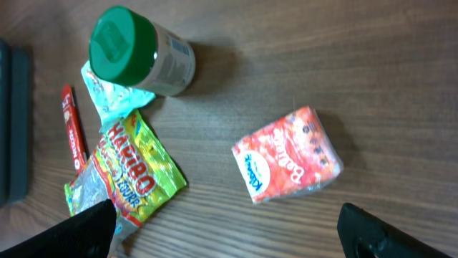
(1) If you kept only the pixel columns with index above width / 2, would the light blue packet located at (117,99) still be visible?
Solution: no
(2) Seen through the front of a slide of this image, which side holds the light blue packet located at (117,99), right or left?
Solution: left
